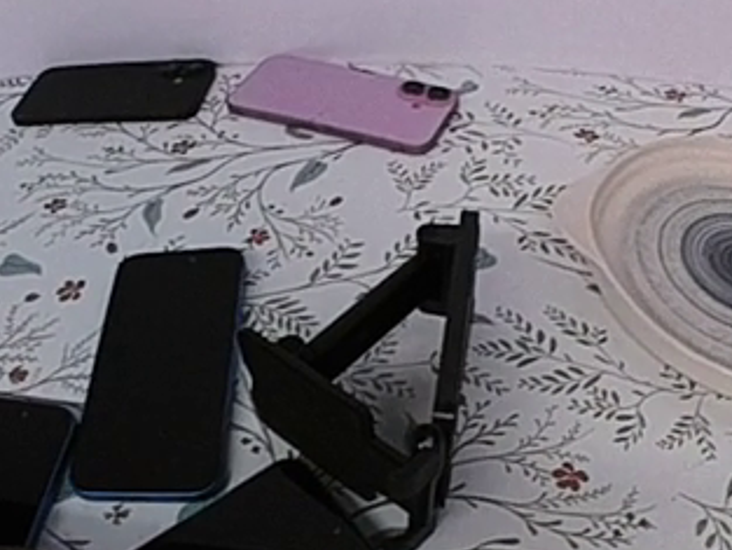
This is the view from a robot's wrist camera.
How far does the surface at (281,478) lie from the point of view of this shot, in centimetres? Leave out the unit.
32.2
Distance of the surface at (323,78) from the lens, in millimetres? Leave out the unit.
538
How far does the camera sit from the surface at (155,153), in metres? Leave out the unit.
0.501
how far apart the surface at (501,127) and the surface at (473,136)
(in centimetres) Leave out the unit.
2.2
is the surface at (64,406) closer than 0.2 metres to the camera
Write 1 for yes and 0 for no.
0
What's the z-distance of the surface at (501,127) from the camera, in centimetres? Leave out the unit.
50.5
